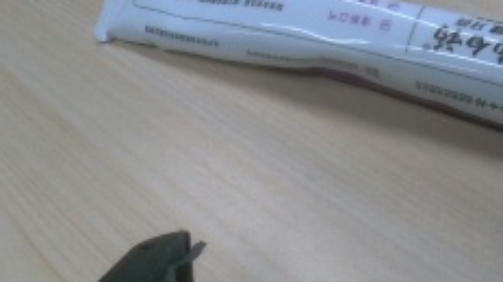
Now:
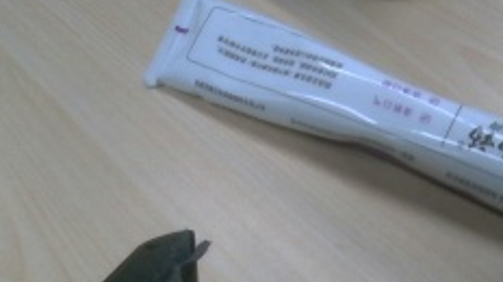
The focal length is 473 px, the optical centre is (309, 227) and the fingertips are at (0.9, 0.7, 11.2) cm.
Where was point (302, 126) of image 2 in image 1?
[259, 58]
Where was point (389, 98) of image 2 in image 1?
[344, 11]
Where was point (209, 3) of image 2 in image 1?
out of view
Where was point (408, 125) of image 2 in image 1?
[367, 36]
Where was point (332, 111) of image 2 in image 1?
[287, 35]
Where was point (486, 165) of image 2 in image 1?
[456, 67]
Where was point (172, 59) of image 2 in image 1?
[120, 9]
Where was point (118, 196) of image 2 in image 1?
[76, 155]
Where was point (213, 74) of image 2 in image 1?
[162, 17]
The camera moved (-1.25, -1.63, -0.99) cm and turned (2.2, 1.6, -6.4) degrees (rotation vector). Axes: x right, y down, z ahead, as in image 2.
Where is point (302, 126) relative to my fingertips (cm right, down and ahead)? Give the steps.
Same point in image 1: (259, 58)
Lens distortion: small
Corrected for the turn = (259, 58) rotated by (-2.2, -1.6, 6.4) degrees = (264, 73)
Parallax in y = 73 - 126 = -53 px
Pixels from centre = 73 - 227 = -154 px
Depth = (focal length * move down - pixels from centre * move ahead) / parallax = (473 * (-1.63) - (-154) * (-0.99)) / (-53) = (-770.99 - 152.46) / (-53) = -923.45 / (-53) = 17.4 cm
Right of the camera = (x - centre x) * depth / focal length = (302 - 309) * 17.4 / 473 = -0.3 cm
Down from the camera = (y - centre y) * depth / focal length = (126 - 227) * 17.4 / 473 = -3.7 cm
Offset = (right, down, depth) - fingertips = (-0.3, -3.7, 17.4) - (0.9, 0.7, 11.2) = (-1.2, -4.4, 6.2) cm
Between the fingers? no
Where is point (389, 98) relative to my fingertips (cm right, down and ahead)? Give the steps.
Same point in image 1: (344, 11)
Lens distortion: small
Corrected for the turn = (344, 11) rotated by (-2.2, -1.6, 6.4) degrees = (353, 37)
Parallax in y = 37 - 98 = -61 px
Pixels from centre = 37 - 227 = -190 px
Depth = (focal length * move down - pixels from centre * move ahead) / parallax = (473 * (-1.63) - (-190) * (-0.99)) / (-61) = (-770.99 - 188.1) / (-61) = -959.09 / (-61) = 15.7 cm
Right of the camera = (x - centre x) * depth / focal length = (389 - 309) * 15.7 / 473 = 2.7 cm
Down from the camera = (y - centre y) * depth / focal length = (98 - 227) * 15.7 / 473 = -4.3 cm
Offset = (right, down, depth) - fingertips = (2.7, -4.3, 15.7) - (0.9, 0.7, 11.2) = (1.8, -5.0, 4.5) cm
Between the fingers? no
